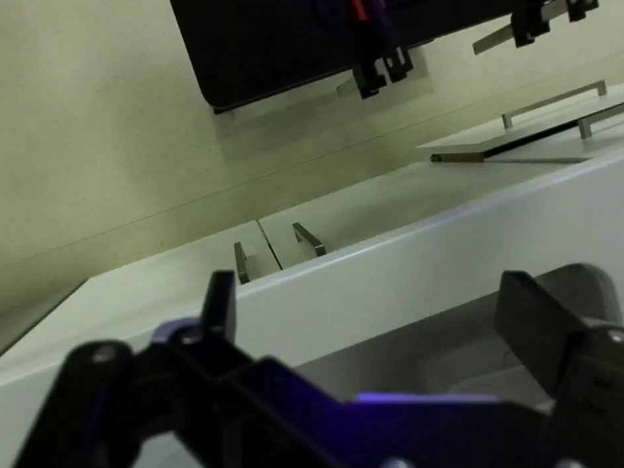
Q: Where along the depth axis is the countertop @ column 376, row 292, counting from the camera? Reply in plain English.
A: Along the camera's viewing axis, the countertop @ column 376, row 292 is 56.5 centimeters out.
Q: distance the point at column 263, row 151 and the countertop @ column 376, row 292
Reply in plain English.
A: In the real scene, the point at column 263, row 151 and the countertop @ column 376, row 292 are separated by 95.3 centimeters, point to point.
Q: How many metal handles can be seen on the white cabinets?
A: Four.
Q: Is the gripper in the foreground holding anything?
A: Nothing that can be seen.
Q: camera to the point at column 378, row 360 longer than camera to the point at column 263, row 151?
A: no
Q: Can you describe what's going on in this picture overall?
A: The camera looks down at a tilted angle on a white counter with what looks like a sink basin, with white cabinet fronts and a pale floor beyond it. Dark gripper parts fill the bottom of the view, and a black piece of equipment with dark, claw-like parts is at the top.
